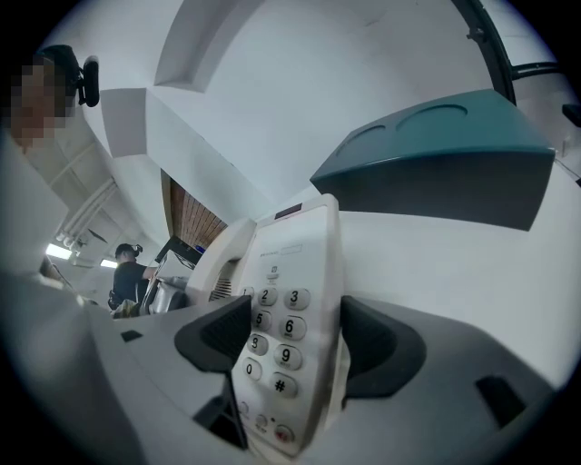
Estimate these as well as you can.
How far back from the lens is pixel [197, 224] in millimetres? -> 1376 mm
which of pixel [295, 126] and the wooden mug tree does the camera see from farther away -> No wooden mug tree visible
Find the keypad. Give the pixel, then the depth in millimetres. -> [277, 318], 81 mm
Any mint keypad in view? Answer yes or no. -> No
